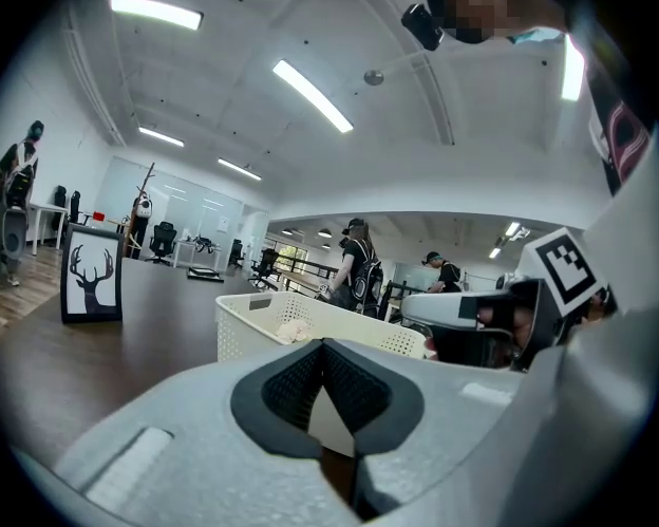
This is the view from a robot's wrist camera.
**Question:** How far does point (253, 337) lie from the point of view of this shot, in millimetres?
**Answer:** That's 188 millimetres.

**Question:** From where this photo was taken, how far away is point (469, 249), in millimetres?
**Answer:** Somewhere near 3474 millimetres.

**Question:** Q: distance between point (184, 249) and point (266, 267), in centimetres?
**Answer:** About 207.0 centimetres apart.

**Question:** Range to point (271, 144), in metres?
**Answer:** Estimated at 3.164 metres.

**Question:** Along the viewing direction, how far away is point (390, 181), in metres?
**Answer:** Estimated at 2.607 metres.

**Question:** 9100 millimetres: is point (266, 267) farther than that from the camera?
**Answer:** No

